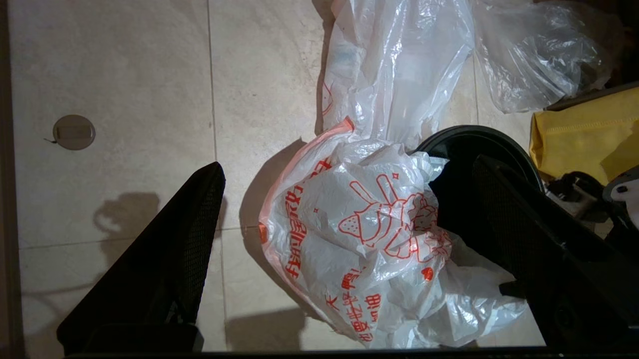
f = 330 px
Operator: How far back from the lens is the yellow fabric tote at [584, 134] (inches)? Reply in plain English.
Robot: 28.2 inches.
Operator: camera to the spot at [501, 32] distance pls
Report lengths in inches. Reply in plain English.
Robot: That's 29.9 inches.
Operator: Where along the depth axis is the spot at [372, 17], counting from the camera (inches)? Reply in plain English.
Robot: Somewhere near 21.8 inches.
